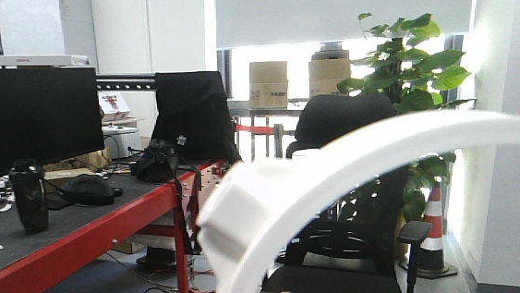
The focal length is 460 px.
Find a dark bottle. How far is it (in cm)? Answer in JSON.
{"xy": [30, 196], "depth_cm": 128.7}
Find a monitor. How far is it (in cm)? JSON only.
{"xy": [41, 116], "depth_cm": 151.5}
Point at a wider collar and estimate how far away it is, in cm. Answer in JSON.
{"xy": [243, 205], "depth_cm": 8.9}
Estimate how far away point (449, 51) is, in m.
2.461
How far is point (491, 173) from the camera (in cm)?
214.0
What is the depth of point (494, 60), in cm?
221.4
